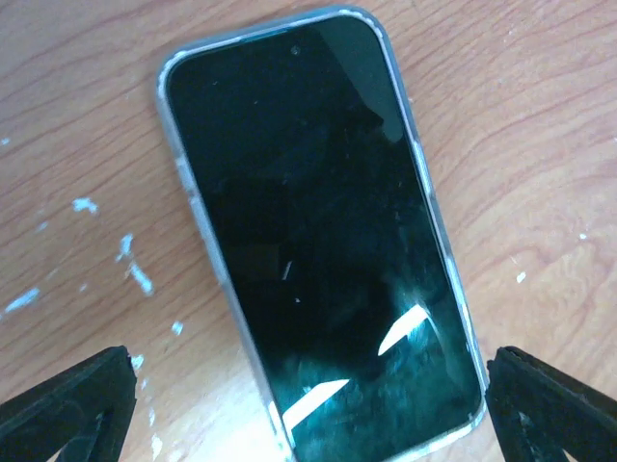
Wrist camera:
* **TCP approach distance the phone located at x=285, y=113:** 5.2 cm.
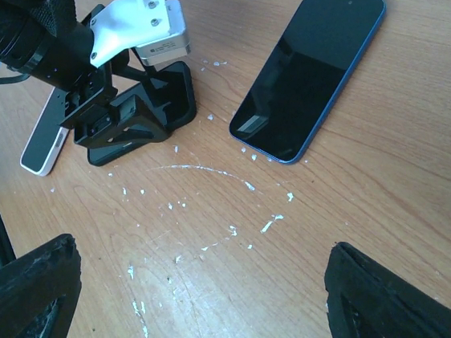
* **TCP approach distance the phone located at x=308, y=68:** 18.4 cm.
